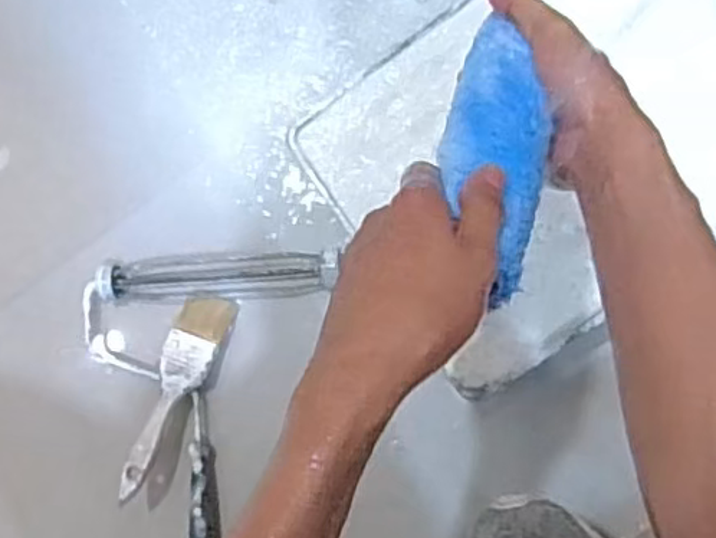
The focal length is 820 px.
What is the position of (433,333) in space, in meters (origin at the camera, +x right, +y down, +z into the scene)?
(0.033, 0.028, 0.365)

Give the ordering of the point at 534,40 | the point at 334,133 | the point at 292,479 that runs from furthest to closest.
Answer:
the point at 334,133 → the point at 534,40 → the point at 292,479

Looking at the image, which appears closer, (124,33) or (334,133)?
(334,133)

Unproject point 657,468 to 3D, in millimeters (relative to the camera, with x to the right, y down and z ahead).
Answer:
(141, 93, 395)

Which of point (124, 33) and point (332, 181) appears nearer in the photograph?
point (332, 181)

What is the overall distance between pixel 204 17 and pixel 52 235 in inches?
10.47

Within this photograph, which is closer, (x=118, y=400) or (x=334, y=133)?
(x=334, y=133)

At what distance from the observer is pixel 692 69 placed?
2.274 feet

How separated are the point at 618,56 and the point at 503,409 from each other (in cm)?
32.2

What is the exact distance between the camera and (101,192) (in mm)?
818

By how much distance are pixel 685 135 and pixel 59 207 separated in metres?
0.591

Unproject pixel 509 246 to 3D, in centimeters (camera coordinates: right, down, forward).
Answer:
(7.7, -1.1, 42.5)

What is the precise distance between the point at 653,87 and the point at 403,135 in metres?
0.215

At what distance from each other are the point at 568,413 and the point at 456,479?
0.116m

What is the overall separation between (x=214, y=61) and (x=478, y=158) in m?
0.430

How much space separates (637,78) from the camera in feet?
2.328

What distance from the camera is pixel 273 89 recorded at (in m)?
0.794

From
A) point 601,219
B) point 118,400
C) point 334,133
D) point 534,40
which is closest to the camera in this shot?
point 601,219

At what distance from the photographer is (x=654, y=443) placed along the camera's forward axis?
1.314 feet

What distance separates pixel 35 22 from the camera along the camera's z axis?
826 millimetres

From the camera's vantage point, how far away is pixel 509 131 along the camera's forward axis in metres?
0.466

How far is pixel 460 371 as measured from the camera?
69.1 centimetres

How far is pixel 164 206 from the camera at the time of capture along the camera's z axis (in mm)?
813
